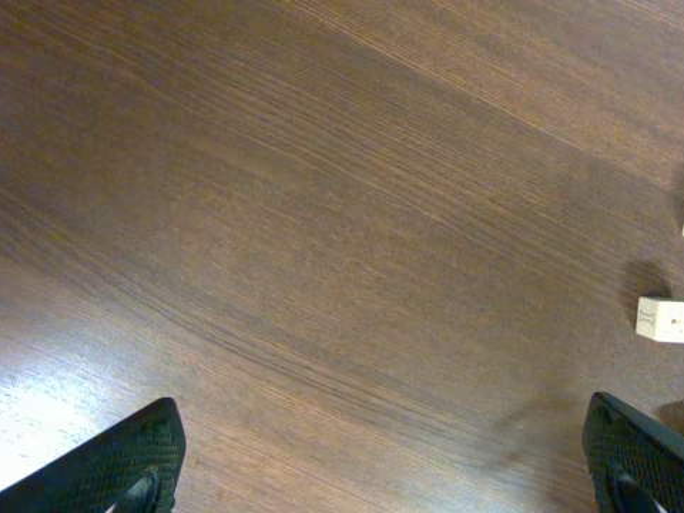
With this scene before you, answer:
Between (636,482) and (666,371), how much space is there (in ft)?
1.166

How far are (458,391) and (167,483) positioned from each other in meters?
0.311

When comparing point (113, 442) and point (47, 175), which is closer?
point (113, 442)

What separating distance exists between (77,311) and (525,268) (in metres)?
0.363

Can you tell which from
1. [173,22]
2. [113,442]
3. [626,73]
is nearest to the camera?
[113,442]

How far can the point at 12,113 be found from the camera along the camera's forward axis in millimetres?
395

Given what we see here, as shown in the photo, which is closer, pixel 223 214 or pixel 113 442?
pixel 113 442

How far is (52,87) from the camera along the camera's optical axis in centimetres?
39.1

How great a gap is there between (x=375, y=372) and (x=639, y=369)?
0.710 feet

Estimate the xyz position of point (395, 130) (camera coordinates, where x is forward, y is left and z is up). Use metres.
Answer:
(0.367, -0.043, 0.100)

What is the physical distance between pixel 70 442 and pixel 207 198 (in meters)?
0.229

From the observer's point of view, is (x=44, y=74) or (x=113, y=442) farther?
(x=44, y=74)

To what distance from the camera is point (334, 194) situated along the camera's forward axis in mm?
373

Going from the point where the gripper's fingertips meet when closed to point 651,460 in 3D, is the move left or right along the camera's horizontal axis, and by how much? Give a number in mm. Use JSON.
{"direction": "right", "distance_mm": 40}

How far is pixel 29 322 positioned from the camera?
0.398 metres

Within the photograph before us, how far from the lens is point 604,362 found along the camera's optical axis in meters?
0.357

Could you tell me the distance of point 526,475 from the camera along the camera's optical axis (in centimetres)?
36.6

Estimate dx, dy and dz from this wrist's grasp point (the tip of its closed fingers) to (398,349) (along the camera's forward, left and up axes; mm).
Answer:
(277, -37, -41)

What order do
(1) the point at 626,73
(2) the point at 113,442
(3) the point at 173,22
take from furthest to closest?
(3) the point at 173,22 > (1) the point at 626,73 > (2) the point at 113,442

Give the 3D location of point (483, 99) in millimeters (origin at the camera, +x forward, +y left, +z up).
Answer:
(359, -113, 126)

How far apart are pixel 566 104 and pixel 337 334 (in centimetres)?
26.0

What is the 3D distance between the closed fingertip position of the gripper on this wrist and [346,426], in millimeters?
302

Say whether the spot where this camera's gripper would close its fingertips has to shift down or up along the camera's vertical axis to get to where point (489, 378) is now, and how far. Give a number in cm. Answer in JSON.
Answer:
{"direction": "down", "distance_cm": 6.5}

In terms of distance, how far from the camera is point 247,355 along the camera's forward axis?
38.3 cm

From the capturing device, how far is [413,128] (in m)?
0.365

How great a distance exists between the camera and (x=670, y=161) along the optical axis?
0.347 metres

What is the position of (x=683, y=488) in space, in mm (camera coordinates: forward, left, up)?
(61, -49, -33)
